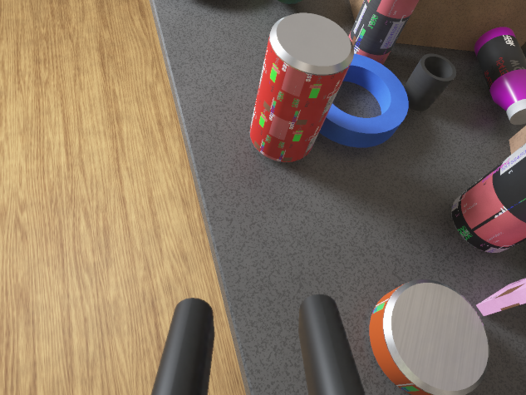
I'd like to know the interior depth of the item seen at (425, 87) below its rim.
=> 45 millimetres.
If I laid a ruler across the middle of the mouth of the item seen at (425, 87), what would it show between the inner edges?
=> 32 millimetres.
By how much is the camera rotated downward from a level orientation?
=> 60 deg.
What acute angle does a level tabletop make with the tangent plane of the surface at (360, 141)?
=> 90 deg.
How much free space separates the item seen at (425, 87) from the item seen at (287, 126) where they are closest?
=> 130 millimetres.
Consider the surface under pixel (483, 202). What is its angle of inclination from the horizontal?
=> 90 deg.
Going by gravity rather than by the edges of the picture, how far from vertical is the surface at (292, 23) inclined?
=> 90 deg.
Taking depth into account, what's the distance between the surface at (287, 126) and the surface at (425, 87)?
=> 189 millimetres.
